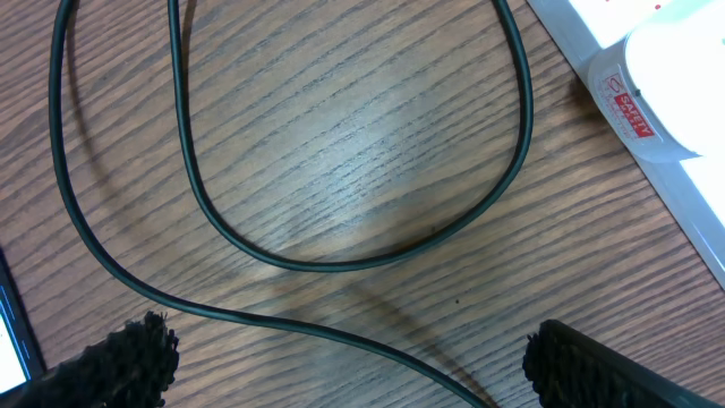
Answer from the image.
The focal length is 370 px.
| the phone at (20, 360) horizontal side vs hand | left |
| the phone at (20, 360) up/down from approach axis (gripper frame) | down: 7 cm |
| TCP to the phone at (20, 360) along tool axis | 6 cm |
